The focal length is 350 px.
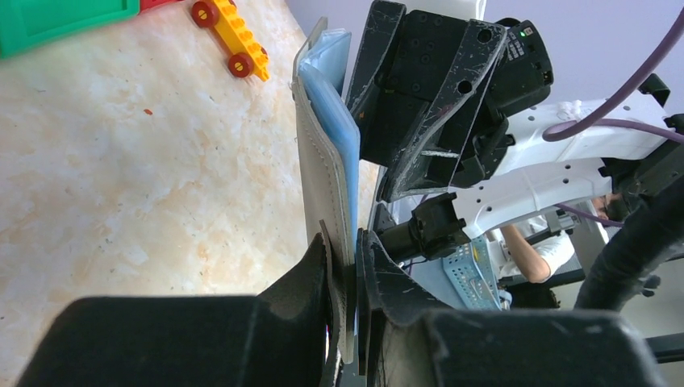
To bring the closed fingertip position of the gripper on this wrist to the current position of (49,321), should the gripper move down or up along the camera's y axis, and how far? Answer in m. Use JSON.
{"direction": "down", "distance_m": 0.049}

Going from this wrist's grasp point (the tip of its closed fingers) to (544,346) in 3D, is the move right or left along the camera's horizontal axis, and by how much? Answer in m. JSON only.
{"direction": "right", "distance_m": 0.018}

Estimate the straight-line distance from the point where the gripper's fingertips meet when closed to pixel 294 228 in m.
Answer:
0.273

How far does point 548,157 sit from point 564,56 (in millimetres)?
398

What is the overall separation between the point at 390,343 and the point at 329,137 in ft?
0.196

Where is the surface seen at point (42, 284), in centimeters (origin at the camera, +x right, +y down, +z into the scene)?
(-16.6, 4.9, 18.8)

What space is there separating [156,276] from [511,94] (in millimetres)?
301

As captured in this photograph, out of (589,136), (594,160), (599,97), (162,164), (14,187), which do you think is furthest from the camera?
(599,97)

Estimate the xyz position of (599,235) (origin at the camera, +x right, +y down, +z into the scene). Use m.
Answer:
(0.740, 0.122, 1.013)

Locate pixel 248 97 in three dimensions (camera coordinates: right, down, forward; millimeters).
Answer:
(-123, -119, 429)

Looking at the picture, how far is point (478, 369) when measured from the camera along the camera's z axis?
0.031 meters

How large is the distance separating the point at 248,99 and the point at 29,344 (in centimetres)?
31.9

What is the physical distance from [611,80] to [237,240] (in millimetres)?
731

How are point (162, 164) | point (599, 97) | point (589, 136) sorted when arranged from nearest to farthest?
point (162, 164), point (589, 136), point (599, 97)

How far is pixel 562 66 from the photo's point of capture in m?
0.657

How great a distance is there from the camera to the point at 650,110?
0.362 m

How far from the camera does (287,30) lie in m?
0.610

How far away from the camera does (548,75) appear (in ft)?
0.884

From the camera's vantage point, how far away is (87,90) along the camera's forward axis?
9.81 inches

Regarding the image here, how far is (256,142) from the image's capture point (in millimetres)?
410

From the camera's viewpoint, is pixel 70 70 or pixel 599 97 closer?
pixel 70 70

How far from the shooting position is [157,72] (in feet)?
1.027

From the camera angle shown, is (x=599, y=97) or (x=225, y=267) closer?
(x=225, y=267)

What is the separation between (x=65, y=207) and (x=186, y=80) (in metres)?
0.180

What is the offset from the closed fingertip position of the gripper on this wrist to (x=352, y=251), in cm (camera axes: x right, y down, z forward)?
(0.2, -0.1, -3.9)

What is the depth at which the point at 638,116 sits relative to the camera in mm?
358

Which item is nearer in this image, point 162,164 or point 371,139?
point 371,139
